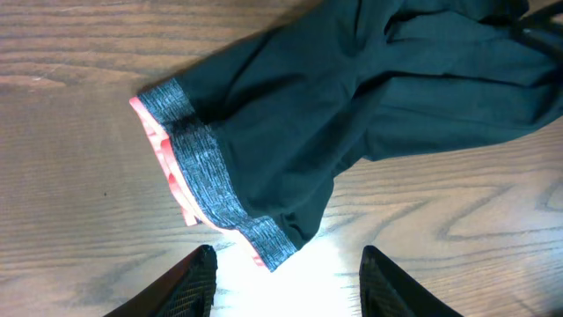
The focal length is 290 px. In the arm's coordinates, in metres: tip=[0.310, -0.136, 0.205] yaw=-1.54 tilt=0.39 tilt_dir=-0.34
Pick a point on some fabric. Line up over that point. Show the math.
Fabric: at (390, 78)
Going straight down, the gripper lands at: (254, 178)
Gap right in the picture ≈ 0.145 m
Gap up in the picture ≈ 0.101 m
Picture right, in the arm's axes = (cos(yaw), sin(yaw)) = (cos(-1.54), sin(-1.54)) = (0.031, -1.000)
Picture up, in the arm's axes = (-sin(yaw), cos(yaw)) = (1.000, 0.031)
Move = gap right · picture right + gap up · picture up = 0.145 · (0.031, -1.000) + 0.101 · (1.000, 0.031) = (0.105, -0.142) m
Target = tip + move = (0.310, -0.136) + (0.105, -0.142) = (0.415, -0.278) m
Length of the move = √(0.105² + (-0.142)²) = 0.177 m
Lined up to begin with (within 0.02 m)? 0.177 ≥ 0.02, so no
